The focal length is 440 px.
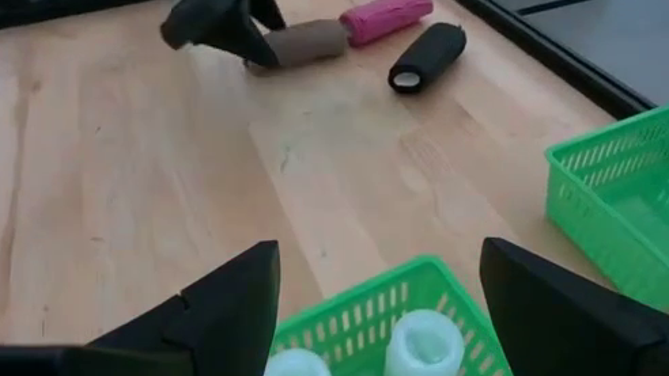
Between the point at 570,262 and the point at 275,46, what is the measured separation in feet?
1.024

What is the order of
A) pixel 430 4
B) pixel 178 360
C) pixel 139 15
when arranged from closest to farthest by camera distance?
1. pixel 178 360
2. pixel 430 4
3. pixel 139 15

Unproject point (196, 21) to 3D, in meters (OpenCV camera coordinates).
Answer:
(-0.098, -0.119, 0.310)

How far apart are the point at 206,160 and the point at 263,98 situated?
92 millimetres

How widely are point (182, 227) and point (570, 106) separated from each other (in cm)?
34.4

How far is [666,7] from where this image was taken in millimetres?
2290

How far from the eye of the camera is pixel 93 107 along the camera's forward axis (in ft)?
1.358

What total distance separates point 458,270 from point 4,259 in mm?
306

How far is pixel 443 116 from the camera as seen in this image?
1.274ft

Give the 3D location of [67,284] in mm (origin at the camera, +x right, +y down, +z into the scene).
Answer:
(-173, 62, 284)

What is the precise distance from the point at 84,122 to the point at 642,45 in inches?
95.69

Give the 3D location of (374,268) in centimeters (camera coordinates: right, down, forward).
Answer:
(2.6, 5.2, 28.4)

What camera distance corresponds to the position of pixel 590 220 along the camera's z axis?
257 mm

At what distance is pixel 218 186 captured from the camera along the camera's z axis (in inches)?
13.38

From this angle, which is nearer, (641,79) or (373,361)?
(373,361)

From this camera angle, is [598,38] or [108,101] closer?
[108,101]

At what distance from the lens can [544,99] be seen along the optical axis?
0.399 metres

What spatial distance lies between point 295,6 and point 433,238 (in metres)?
0.377

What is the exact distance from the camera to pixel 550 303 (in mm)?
76

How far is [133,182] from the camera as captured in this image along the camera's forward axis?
34.5 cm

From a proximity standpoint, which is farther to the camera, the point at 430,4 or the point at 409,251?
the point at 430,4

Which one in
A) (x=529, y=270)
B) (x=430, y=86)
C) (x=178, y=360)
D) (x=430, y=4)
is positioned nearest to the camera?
(x=178, y=360)

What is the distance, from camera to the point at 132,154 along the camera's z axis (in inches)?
14.53
